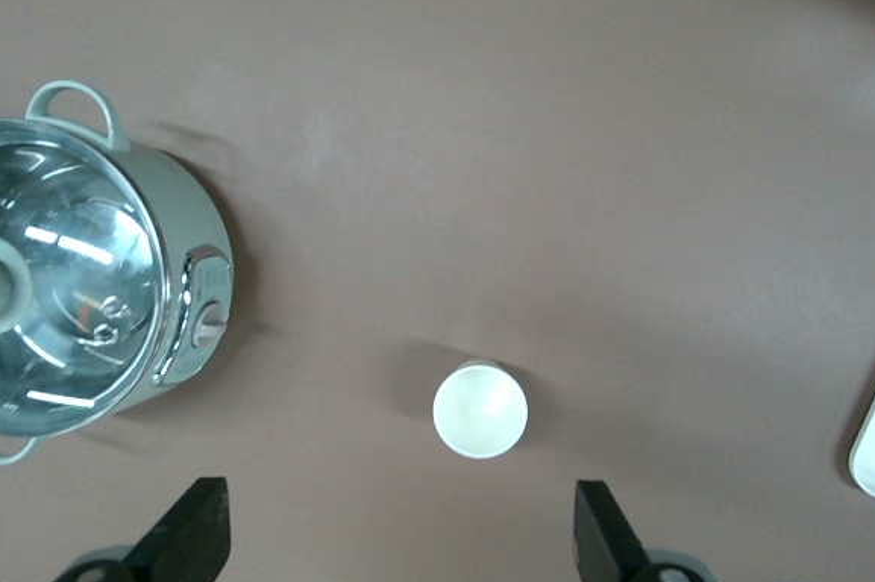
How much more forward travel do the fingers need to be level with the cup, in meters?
about 0.319 metres
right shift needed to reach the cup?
yes
